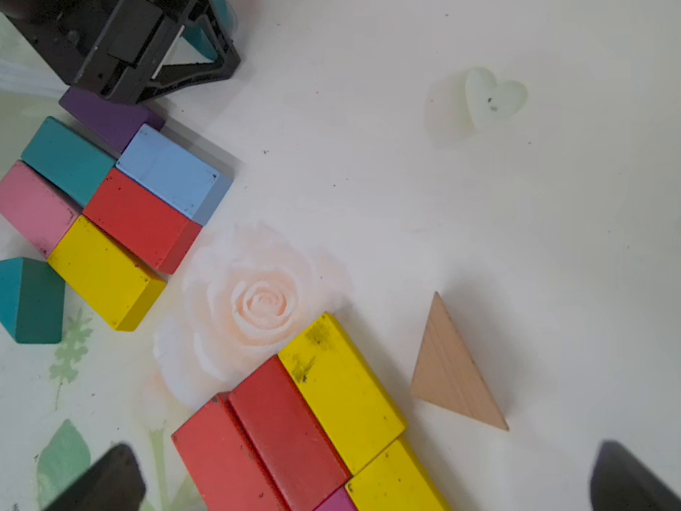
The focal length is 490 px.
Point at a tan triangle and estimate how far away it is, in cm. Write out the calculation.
Pixel: (446, 382)
Edges: (412, 392), (473, 360)
Size in pixels = √((473 - 412)² + (392 - 360)²) = 69 px
Physical size ≈ 2.8 cm
Distance = focal length · physical size / size in pixels = 490 · 2.8 / 69 = 19.9 cm
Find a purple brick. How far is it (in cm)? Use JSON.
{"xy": [113, 120], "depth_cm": 27.9}
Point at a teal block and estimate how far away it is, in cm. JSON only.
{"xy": [17, 286], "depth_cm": 24.8}
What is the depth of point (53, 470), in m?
0.246
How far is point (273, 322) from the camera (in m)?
0.246
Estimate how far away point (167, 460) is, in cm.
23.7
